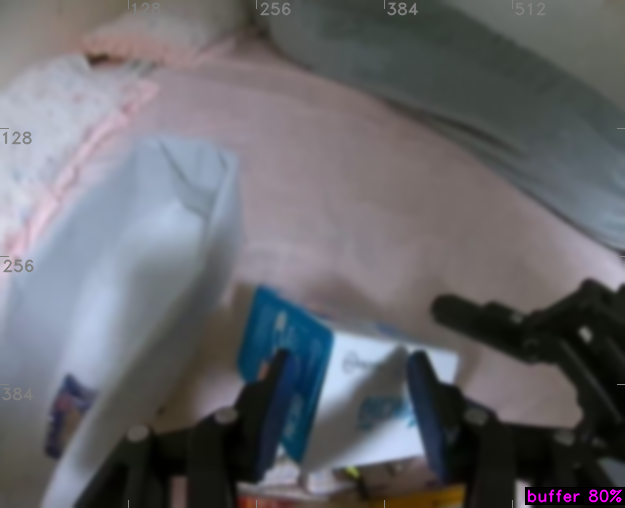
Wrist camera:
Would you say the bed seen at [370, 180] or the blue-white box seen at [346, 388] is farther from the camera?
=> The bed, I'd say.
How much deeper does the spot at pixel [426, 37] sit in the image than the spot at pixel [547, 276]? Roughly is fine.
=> 89 millimetres more distance.
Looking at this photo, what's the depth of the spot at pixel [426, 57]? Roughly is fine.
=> Around 460 millimetres.
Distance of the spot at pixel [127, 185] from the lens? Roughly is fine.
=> Its depth is about 273 millimetres.
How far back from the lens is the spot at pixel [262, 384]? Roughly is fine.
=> 92 millimetres or so.
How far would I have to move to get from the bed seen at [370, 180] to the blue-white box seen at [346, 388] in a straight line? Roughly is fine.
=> ~329 millimetres
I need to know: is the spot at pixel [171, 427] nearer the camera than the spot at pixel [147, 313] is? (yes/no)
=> Yes
